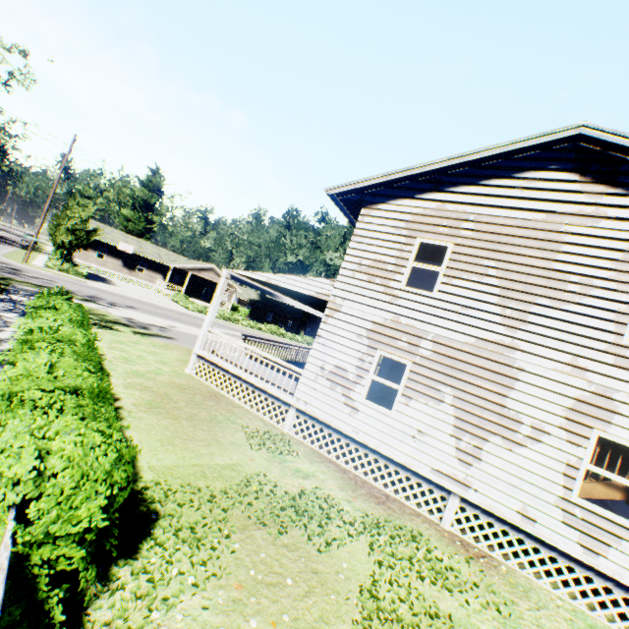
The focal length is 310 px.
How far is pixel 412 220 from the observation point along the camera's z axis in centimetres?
951

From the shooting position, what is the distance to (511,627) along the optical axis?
5133 millimetres

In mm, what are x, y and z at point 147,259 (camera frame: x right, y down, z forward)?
(-24068, -7881, 45438)

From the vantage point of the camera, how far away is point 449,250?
347 inches

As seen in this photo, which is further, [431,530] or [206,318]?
[206,318]

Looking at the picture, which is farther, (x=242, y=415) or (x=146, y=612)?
(x=242, y=415)

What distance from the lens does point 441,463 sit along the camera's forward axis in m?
7.90

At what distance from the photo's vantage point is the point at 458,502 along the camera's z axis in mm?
7664

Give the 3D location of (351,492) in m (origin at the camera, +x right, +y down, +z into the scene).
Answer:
(0.90, 4.35, 7.68)

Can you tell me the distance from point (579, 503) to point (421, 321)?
5060 millimetres

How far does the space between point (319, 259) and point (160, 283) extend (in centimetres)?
2323

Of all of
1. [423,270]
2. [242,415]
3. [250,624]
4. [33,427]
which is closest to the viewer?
[33,427]

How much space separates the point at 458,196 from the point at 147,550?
10.3 m

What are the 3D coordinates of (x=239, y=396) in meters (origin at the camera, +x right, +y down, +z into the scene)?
(-2.70, 2.95, 11.30)

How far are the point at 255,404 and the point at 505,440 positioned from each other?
7.47 metres

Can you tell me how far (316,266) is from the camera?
47062 millimetres

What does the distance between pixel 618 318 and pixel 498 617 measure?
634 cm

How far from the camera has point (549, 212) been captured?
7883 millimetres

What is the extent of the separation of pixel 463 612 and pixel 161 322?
21663 mm

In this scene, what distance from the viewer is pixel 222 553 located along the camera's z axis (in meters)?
4.53

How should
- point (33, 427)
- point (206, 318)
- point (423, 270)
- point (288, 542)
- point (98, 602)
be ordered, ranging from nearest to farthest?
point (33, 427), point (98, 602), point (288, 542), point (206, 318), point (423, 270)

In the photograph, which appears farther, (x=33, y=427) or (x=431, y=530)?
(x=431, y=530)

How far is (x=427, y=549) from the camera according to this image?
636 centimetres
